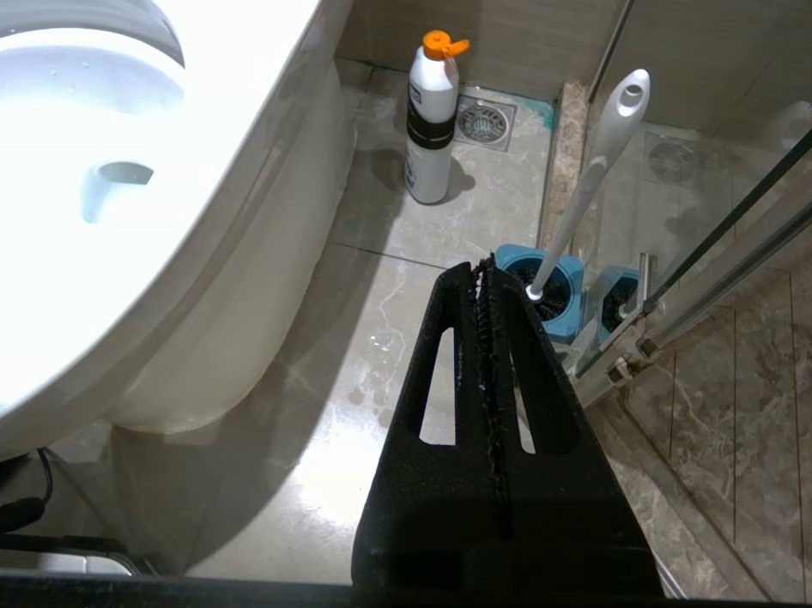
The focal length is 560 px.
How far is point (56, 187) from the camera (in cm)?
55.4
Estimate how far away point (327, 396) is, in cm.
73.3
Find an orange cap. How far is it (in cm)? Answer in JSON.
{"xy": [439, 50], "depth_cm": 64.2}
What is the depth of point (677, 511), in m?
0.66
